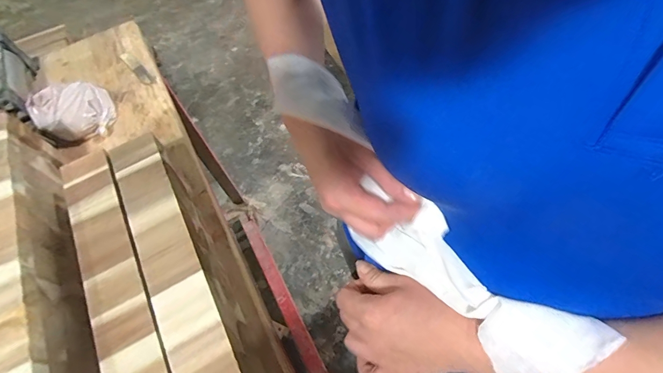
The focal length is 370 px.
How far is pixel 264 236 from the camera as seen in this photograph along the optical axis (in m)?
1.324

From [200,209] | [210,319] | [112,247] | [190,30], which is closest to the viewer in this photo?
[210,319]

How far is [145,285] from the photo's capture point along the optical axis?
34.0 centimetres

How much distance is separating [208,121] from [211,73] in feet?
1.058

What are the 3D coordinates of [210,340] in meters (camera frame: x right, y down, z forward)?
(-0.102, 0.130, 0.312)

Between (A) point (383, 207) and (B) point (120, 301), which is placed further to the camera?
(B) point (120, 301)

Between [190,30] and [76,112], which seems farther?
[190,30]

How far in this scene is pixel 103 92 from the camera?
1.812 feet

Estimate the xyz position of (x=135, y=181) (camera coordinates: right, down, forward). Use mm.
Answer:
(-212, -6, 397)

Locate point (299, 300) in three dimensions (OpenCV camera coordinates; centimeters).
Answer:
(-10.4, 37.2, 120.2)

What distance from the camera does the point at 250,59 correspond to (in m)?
1.755

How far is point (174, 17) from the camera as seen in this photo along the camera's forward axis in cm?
202.1

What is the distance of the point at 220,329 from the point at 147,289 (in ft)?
0.268

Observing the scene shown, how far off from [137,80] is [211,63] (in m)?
1.327

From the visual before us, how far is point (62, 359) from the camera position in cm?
32.2

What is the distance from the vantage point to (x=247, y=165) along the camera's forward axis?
58.63 inches

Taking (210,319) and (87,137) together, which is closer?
(210,319)

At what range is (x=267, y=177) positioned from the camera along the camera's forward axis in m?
1.456

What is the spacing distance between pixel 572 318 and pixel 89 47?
0.779 metres

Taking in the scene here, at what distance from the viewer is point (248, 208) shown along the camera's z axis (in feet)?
4.138

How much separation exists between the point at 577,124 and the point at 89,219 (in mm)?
420

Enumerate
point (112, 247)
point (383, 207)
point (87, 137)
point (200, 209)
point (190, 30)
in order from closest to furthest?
point (383, 207) < point (112, 247) < point (200, 209) < point (87, 137) < point (190, 30)

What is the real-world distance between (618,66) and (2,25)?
2655 mm
